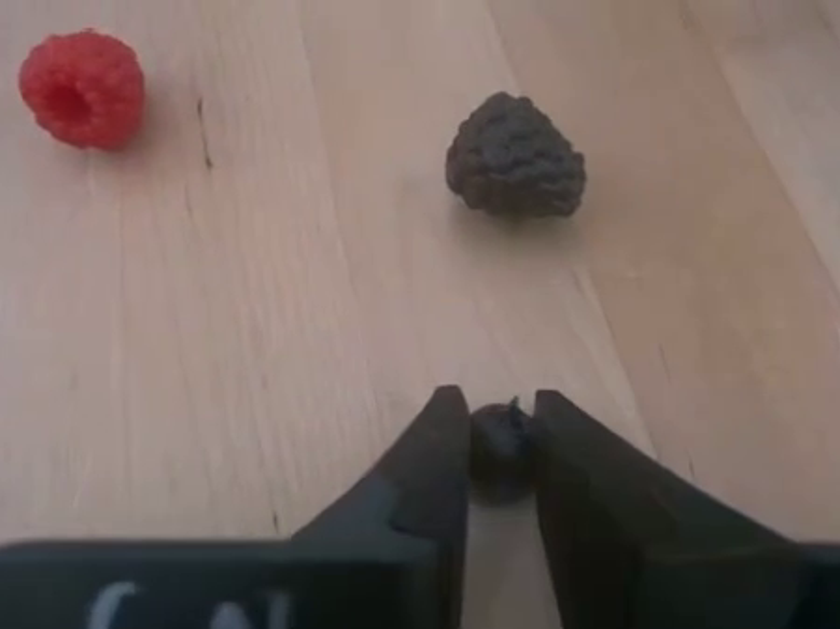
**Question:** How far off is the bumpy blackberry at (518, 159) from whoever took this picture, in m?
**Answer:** 0.11

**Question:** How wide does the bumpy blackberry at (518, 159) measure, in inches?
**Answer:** 1

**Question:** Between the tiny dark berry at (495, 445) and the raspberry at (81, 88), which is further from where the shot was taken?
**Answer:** raspberry

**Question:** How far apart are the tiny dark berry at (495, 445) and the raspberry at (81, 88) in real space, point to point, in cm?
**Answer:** 10

